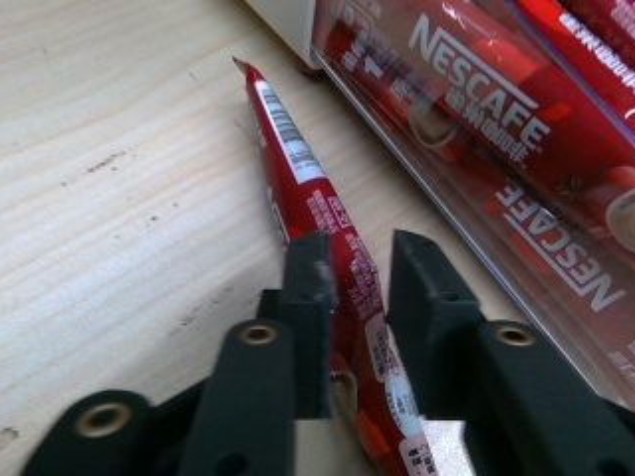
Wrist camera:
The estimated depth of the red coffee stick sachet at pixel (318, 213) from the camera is 10 cm.
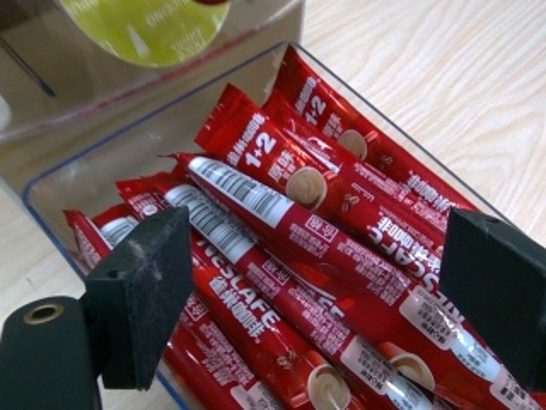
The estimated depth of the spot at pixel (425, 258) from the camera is 11 cm.
